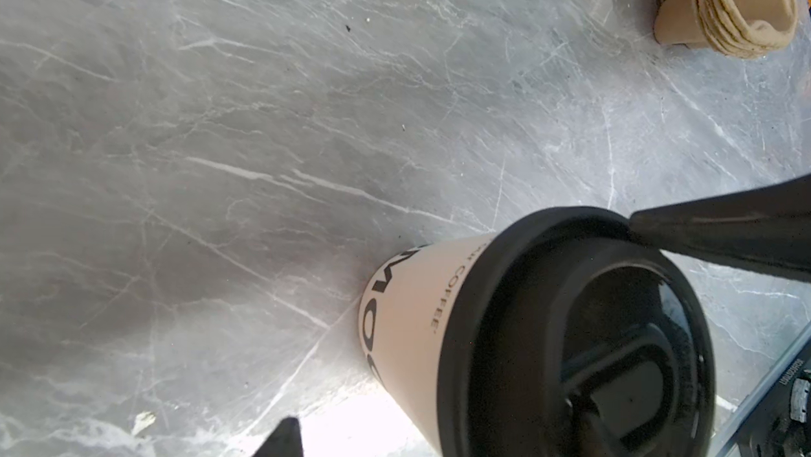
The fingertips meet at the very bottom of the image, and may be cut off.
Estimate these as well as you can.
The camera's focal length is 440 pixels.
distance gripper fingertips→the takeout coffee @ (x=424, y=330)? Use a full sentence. The Euclidean distance from the gripper fingertips to the takeout coffee @ (x=424, y=330) is 0.035 m.
